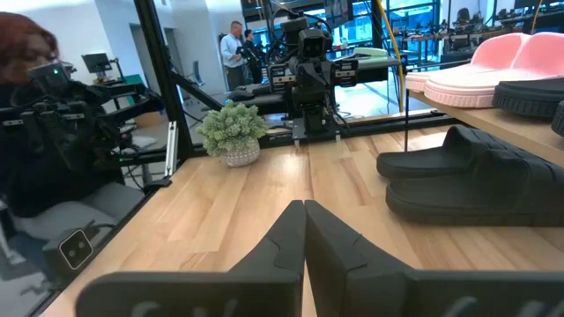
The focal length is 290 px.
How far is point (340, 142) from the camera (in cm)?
73.1
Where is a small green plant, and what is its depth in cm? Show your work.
Location: (233, 127)
Edge pixels: (203, 144), (257, 113)
Apparent size = √((257 − 203)² + (144 − 113)²) = 62 px
True size ≈ 13.8 cm
Distance from the camera = focal length × true size ÷ apparent size = 290 × 13.8 ÷ 62 = 64.5 cm
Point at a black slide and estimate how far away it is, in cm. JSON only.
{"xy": [506, 194], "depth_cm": 36.5}
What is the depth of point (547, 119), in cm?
25.9
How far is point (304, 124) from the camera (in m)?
0.76
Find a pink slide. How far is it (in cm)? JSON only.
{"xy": [463, 91], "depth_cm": 32.5}
